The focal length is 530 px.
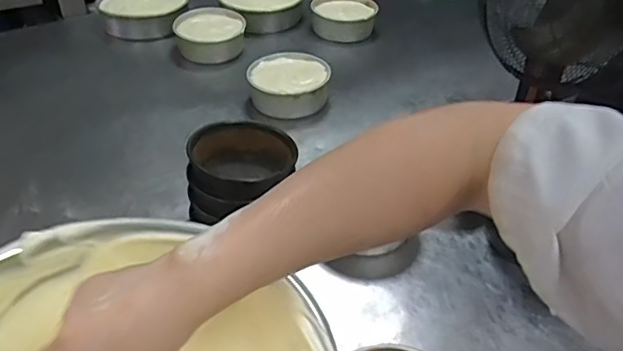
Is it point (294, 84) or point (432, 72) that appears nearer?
point (294, 84)

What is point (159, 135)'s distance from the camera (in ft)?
3.576

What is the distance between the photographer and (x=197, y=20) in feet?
4.589

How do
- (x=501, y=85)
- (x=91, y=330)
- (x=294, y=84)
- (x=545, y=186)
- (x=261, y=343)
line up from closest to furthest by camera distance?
(x=545, y=186) → (x=91, y=330) → (x=261, y=343) → (x=294, y=84) → (x=501, y=85)

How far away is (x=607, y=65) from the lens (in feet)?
3.716

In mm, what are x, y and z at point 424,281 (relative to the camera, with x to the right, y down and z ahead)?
(178, 166, 853)

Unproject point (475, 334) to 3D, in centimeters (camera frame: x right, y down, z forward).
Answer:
(24.0, 23.2, 79.6)

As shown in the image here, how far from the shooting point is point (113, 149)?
1073 mm

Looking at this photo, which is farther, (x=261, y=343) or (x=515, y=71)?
(x=515, y=71)

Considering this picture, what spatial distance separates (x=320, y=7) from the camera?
5.134 ft

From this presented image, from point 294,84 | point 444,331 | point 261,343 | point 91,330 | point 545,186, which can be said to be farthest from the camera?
point 294,84

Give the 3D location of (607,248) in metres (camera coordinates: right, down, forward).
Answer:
(0.141, 0.035, 0.260)

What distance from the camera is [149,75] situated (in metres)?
1.314

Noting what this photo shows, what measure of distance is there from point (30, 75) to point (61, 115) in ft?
0.963

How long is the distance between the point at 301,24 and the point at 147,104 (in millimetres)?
569

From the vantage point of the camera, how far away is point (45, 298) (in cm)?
55.4

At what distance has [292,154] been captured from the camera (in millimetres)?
826

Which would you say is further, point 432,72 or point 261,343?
point 432,72

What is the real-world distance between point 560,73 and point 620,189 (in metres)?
1.025

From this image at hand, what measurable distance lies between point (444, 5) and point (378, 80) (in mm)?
627

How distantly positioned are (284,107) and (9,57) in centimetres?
93.3

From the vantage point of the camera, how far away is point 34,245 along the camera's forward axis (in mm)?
496

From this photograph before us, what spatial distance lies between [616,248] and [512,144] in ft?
0.256
